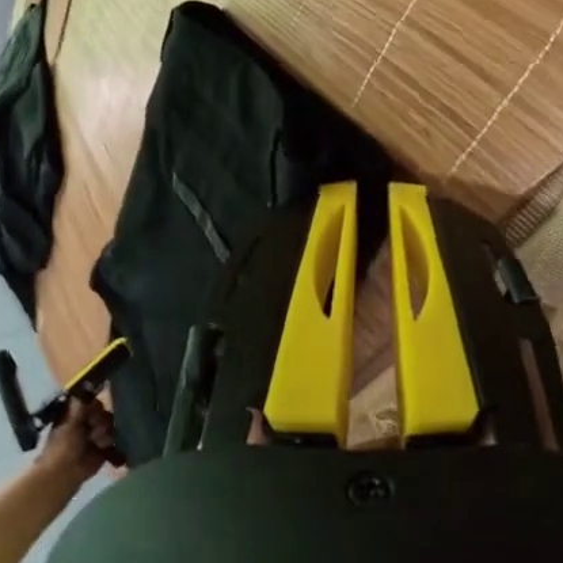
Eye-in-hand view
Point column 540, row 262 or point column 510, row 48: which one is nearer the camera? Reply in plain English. That would be point column 510, row 48.
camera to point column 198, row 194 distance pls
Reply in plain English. Close to 29.3 cm.
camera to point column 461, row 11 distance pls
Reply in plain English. That's 13.0 cm.
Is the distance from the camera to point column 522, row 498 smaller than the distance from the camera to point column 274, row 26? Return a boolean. True
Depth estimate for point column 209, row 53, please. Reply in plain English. I'd say 22.6 cm.
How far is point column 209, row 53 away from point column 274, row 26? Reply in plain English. Somewhere around 4.8 cm.
